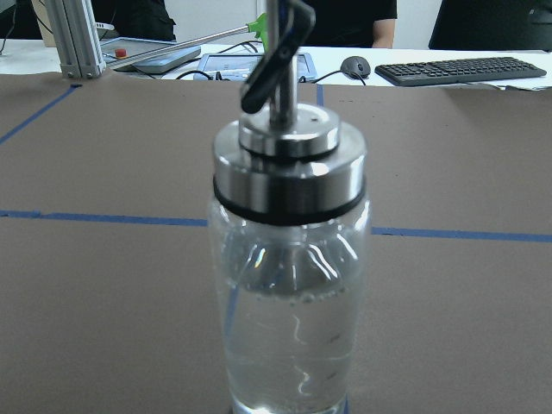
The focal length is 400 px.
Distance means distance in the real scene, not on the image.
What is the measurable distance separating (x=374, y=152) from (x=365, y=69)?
636 mm

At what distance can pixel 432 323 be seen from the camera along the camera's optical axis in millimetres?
275

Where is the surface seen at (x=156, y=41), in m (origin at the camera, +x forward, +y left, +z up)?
(1.209, 0.365, 0.497)

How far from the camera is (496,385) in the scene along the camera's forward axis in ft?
0.782

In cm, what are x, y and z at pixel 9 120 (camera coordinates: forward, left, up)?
(54.4, 36.7, 11.7)

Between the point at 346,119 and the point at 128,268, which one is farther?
the point at 346,119

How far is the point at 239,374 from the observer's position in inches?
6.79

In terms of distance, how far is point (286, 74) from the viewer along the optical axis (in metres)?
0.116

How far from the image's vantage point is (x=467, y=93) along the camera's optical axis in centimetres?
66.0

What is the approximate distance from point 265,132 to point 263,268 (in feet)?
0.142

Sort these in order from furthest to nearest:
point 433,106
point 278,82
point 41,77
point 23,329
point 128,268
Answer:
point 41,77, point 433,106, point 128,268, point 23,329, point 278,82

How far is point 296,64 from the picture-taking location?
118 millimetres

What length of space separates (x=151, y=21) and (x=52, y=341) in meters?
1.414

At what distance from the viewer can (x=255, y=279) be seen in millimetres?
131

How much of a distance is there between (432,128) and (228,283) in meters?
0.483

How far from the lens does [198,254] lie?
0.329 meters

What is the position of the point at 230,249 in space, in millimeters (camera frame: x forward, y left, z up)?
(131, 15, -14)

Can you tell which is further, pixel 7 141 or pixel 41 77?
pixel 41 77

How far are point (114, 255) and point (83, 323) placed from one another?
68 mm

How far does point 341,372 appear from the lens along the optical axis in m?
0.178

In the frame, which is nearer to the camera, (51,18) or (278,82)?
(278,82)

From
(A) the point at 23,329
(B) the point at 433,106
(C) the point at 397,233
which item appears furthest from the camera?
(B) the point at 433,106

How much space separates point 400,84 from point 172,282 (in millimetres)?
862
